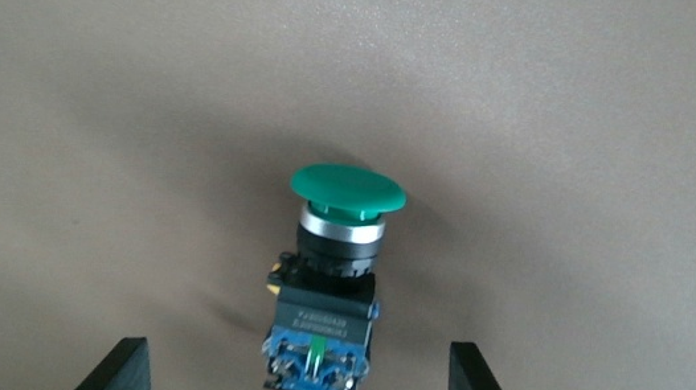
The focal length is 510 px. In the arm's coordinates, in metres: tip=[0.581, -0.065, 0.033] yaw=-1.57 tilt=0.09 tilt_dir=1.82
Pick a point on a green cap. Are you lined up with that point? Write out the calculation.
Green cap: pixel (344, 193)
Going straight down, the gripper lands at: (308, 341)
Offset right in the image ≈ 0.013 m
Offset up in the image ≈ 0.051 m
Image right, in the arm's axes = (cos(yaw), sin(yaw)) = (cos(-1.57), sin(-1.57)) = (0.001, -1.000)
Image up, in the arm's axes = (-sin(yaw), cos(yaw)) = (1.000, 0.001)
Move = offset right * image right + offset up * image up = 0.013 * (0.001, -1.000) + 0.051 * (1.000, 0.001) = (0.051, -0.013) m
Goal = tip + move = (0.581, -0.065) + (0.051, -0.013) = (0.632, -0.078) m
Distance to move = sqrt(0.051^2 + (-0.013)^2) = 0.053 m
Lined up (within 0.02 m)? 0.053 >= 0.02, so no
